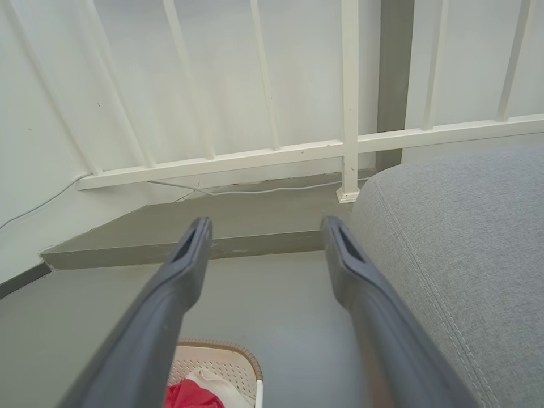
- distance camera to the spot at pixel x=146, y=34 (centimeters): 83.1
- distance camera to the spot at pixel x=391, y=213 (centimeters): 38.1
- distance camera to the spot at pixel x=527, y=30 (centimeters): 63.0
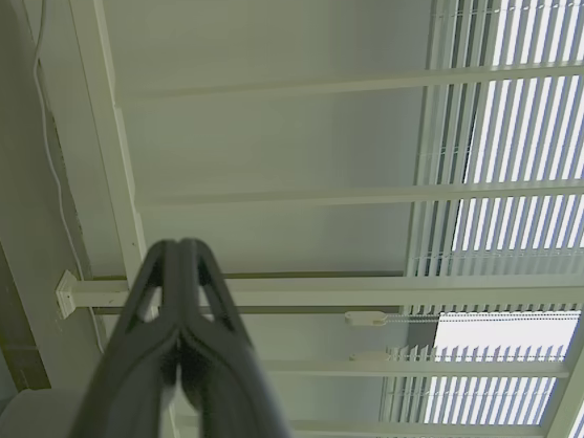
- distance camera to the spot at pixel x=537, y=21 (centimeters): 91.8
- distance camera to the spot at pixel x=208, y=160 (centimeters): 105.7
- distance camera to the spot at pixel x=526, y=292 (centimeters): 100.9
